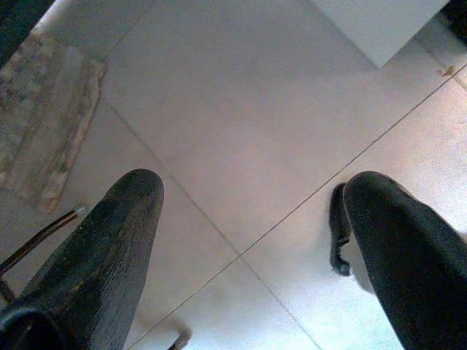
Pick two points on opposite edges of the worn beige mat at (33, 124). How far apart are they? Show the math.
Physical span ≈ 38.7 cm
Edge pixels: (6, 191), (66, 45)
Span in pixels = sqrt((66 - 6)^2 + (191 - 45)^2) = 158 px
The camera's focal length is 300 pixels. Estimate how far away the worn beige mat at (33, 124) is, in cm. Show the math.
Depth = focal length * physical span / span in pixels = 300 * 38.7 / 158 = 73.5 cm
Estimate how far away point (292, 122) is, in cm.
61.3
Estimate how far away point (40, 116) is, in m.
0.707
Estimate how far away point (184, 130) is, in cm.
65.8
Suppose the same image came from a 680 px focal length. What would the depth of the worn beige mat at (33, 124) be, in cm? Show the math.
Depth = focal length * physical span / span in pixels = 680 * 38.7 / 158 = 166.6 cm
